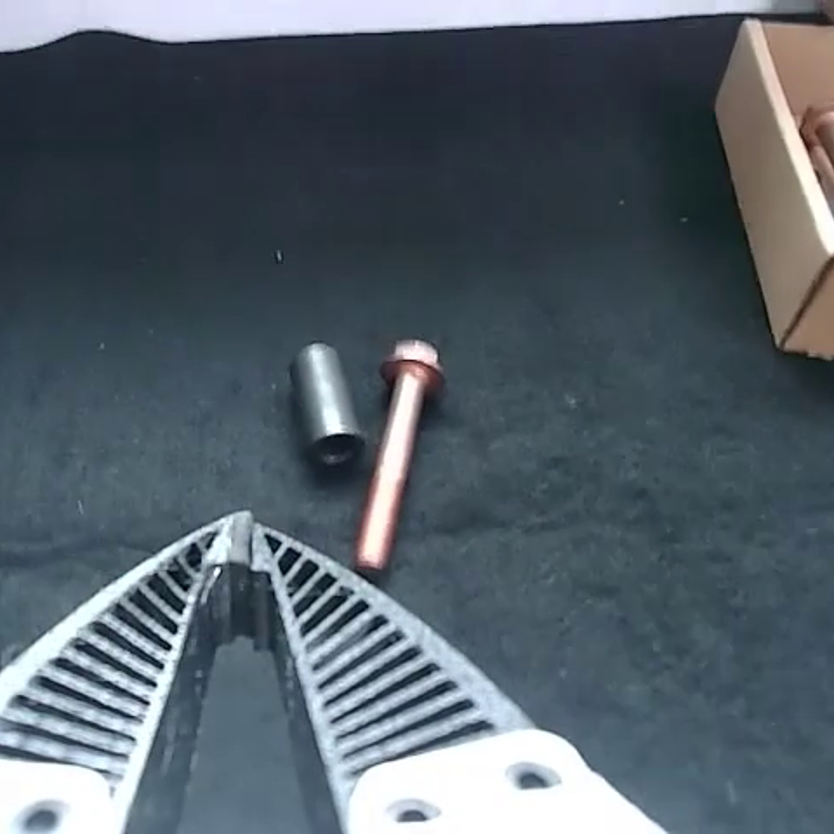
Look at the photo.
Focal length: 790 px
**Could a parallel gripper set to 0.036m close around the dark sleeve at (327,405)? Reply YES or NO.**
YES.

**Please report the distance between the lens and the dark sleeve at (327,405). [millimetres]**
I'd estimate 234mm.

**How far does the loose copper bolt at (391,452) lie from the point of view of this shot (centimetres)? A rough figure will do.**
Roughly 23cm.

